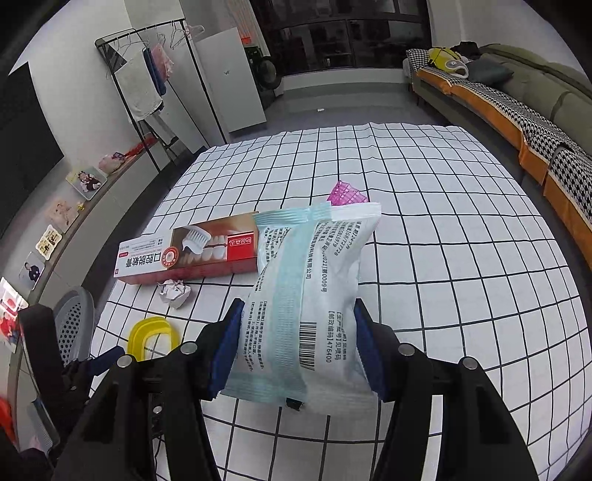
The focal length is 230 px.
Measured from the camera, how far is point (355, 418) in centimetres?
13.4

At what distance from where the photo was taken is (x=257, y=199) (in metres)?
0.330

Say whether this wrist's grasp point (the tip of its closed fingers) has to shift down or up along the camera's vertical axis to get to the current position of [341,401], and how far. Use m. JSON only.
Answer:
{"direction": "down", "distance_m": 0.036}

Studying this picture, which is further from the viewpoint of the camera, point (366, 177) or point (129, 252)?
point (366, 177)

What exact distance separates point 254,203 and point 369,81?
10.212ft

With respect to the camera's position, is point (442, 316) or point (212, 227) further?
point (212, 227)

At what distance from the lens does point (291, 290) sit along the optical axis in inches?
4.10

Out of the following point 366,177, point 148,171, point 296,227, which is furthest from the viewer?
point 148,171

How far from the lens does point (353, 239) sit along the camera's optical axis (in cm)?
11.3

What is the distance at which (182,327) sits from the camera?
0.712ft

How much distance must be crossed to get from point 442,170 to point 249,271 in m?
0.327

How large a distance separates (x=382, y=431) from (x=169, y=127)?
6.252ft

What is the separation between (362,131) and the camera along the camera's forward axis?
0.422 metres

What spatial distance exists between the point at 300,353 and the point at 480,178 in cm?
38.1

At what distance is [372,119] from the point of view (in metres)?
1.585

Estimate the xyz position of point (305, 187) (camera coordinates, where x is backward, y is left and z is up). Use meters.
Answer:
(-0.324, -0.012, 0.096)

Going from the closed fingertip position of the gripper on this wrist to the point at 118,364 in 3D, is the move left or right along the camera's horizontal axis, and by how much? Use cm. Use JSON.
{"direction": "left", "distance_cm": 6.5}

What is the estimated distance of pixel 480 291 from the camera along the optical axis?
0.169 metres

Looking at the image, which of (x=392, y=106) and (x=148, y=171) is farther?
(x=392, y=106)

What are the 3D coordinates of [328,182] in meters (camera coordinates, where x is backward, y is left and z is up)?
(-0.320, -0.046, 0.102)

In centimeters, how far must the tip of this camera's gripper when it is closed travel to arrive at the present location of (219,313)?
12.5

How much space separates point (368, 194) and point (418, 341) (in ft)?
0.643

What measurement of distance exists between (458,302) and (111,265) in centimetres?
159.0

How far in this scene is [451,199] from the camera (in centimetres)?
25.0

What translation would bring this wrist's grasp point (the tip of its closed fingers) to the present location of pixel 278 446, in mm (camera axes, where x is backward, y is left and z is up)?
(0, 16, -115)

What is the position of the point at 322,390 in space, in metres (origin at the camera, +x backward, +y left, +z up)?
(-0.092, -0.011, -0.064)

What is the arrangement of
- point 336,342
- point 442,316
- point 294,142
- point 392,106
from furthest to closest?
point 392,106, point 294,142, point 442,316, point 336,342
